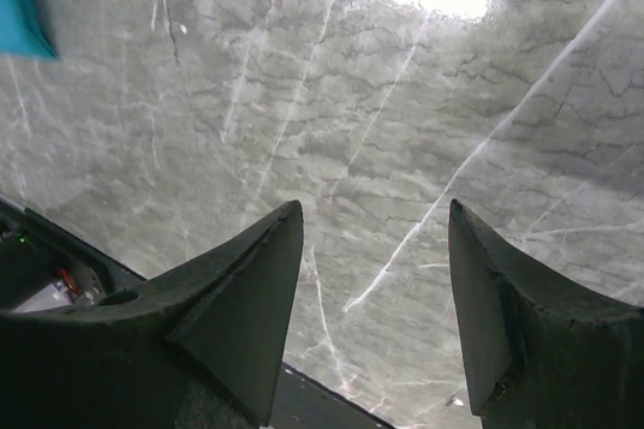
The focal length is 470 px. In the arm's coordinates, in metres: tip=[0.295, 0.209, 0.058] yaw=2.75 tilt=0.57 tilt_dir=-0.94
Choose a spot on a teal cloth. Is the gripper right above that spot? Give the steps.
Teal cloth: pixel (18, 30)
Spot straight below the gripper: (433, 145)
Offset right in the picture ≈ -0.258 m
Offset up in the picture ≈ 0.009 m
Picture right, in the arm's axes = (cos(yaw), sin(yaw)) = (cos(2.75), sin(2.75)) = (-0.924, 0.382)
Picture up, in the arm's axes = (-sin(yaw), cos(yaw)) = (-0.382, -0.924)
Move = offset right × picture right + offset up × picture up = -0.258 × (-0.924, 0.382) + 0.009 × (-0.382, -0.924) = (0.235, -0.107) m
Target = tip + move = (0.295, 0.209) + (0.235, -0.107) = (0.530, 0.102) m
Length of the move = √(0.235² + (-0.107)²) = 0.258 m
Lined up (within 0.02 m)? 0.258 ≥ 0.02, so no
